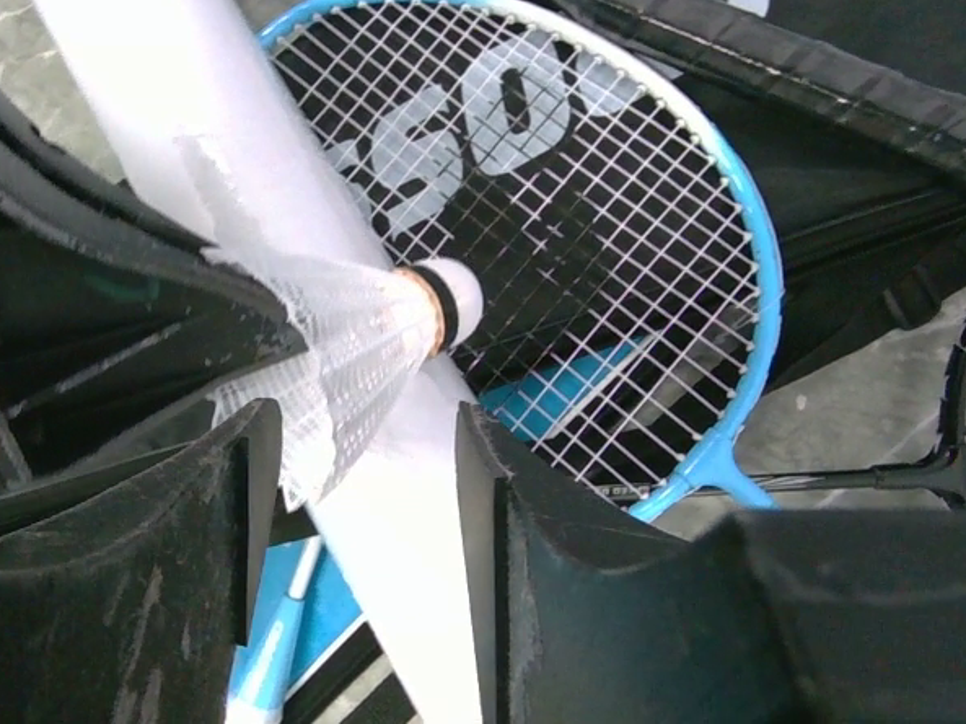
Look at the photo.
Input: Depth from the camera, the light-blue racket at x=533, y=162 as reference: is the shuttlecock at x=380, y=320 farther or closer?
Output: closer
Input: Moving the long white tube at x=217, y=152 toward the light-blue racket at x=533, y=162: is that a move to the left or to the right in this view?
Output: right
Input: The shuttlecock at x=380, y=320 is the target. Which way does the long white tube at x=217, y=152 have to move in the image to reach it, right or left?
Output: right
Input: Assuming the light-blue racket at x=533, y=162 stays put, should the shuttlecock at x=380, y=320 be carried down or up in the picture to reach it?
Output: up
